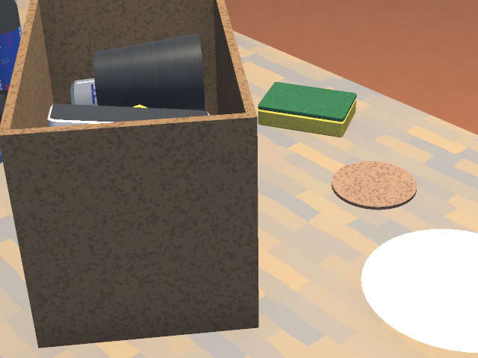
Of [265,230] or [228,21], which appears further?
[265,230]

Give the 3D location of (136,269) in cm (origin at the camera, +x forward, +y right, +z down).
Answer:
(74.9, -8.8, 7.8)

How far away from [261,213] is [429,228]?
0.591ft

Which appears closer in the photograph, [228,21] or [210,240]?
[210,240]

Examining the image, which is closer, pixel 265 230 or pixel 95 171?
pixel 95 171

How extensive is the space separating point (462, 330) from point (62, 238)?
0.365 meters

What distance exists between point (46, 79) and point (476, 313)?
0.499 meters

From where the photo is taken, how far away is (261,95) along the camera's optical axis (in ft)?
3.928

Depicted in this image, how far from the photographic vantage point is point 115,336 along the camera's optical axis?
787 mm

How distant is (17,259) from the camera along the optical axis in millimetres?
894

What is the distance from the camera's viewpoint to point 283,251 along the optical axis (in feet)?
2.945

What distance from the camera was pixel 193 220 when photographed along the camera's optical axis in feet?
2.390

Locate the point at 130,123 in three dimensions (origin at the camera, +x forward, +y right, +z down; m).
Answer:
(0.678, -0.085, -0.043)

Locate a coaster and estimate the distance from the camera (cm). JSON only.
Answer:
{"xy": [374, 185], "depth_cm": 99.3}

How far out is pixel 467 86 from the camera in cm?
272.4

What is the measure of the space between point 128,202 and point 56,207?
58 millimetres

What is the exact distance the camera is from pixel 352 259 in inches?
34.80

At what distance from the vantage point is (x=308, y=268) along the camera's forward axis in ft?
2.864
